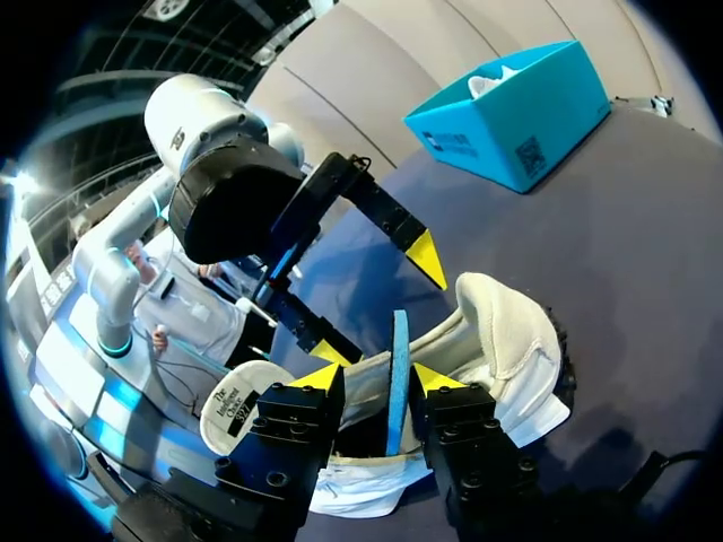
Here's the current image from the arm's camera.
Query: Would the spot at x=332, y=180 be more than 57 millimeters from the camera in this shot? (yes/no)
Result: Yes
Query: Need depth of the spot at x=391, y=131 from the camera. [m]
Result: It's about 1.491 meters away.
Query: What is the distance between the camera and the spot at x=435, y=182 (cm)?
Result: It's roughly 47.8 centimeters from the lens.
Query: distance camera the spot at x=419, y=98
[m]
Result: 1.277 meters.
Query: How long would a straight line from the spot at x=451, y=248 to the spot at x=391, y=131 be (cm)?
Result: Approximately 156.0 centimeters.
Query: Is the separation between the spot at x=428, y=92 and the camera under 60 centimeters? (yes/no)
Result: No
